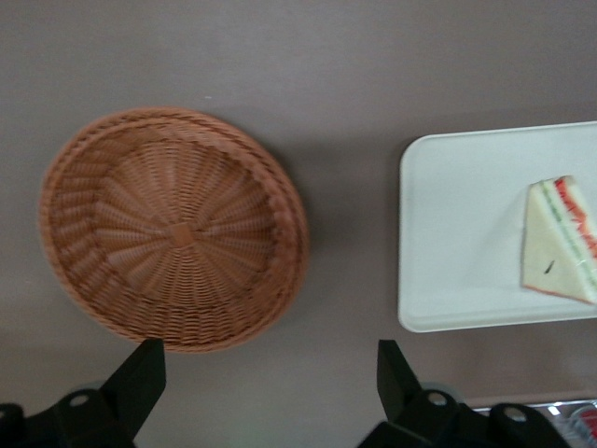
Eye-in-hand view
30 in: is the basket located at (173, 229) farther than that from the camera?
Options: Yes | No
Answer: No
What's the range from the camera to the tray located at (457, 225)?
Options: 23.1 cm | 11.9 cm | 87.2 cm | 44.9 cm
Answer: 44.9 cm
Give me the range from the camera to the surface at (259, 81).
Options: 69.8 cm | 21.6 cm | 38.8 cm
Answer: 38.8 cm
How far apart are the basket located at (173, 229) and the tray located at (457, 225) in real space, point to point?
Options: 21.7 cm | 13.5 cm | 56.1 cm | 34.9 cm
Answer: 34.9 cm
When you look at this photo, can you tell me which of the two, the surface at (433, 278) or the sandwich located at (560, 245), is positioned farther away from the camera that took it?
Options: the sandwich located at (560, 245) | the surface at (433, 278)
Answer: the surface at (433, 278)
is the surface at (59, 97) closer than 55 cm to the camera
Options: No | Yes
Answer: Yes
